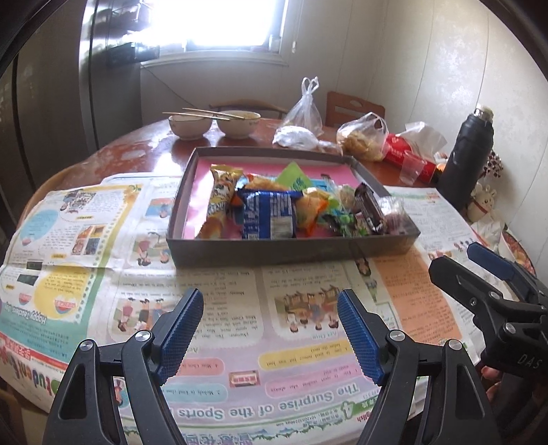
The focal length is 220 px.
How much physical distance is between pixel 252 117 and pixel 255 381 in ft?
1.840

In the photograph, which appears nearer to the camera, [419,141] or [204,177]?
[204,177]

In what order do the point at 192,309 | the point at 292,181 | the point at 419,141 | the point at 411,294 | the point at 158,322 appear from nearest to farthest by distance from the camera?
the point at 158,322 < the point at 192,309 < the point at 411,294 < the point at 292,181 < the point at 419,141

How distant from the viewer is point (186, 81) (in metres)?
1.035

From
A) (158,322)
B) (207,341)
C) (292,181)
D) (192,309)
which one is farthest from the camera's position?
(292,181)

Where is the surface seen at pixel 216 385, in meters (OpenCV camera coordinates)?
(-0.043, 0.119, 0.122)

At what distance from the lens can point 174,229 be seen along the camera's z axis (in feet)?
0.661

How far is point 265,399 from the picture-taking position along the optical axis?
0.118m

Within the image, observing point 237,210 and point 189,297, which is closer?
point 189,297

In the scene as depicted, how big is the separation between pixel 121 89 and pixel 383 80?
5.053 feet

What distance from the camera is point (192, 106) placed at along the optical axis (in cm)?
114.9

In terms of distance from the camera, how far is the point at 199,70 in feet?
3.322

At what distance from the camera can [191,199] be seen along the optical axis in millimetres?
270

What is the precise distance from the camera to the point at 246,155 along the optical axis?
368 mm

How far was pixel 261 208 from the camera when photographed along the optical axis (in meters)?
0.213

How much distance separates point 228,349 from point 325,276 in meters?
0.123

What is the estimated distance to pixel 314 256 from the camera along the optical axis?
223mm

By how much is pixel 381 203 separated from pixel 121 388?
1.162 ft

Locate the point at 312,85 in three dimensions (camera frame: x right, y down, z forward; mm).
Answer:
(101, -368, 488)

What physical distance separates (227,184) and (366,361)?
209 millimetres

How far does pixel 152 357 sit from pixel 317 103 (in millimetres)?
1528

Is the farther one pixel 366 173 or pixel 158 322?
pixel 366 173

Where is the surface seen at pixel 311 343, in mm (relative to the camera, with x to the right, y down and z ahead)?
(32, 101, 160)
